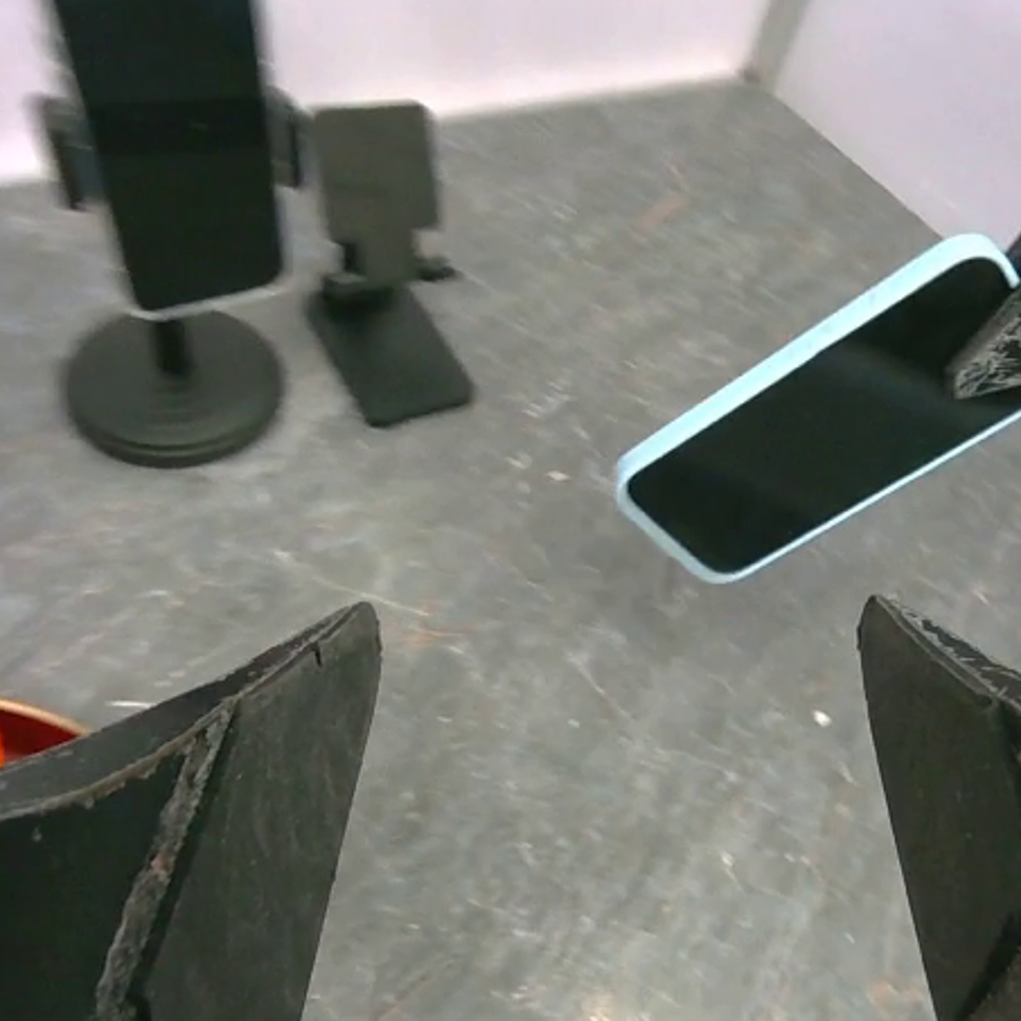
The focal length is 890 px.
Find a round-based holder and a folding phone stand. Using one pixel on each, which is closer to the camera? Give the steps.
Round-based holder: pixel (163, 393), depth: about 46.8 cm
Folding phone stand: pixel (400, 370), depth: about 53.4 cm
Compare the depths: 46.8 < 53.4
Answer: round-based holder
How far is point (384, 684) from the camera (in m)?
0.422
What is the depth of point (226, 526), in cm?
44.9
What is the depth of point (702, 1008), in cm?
37.2
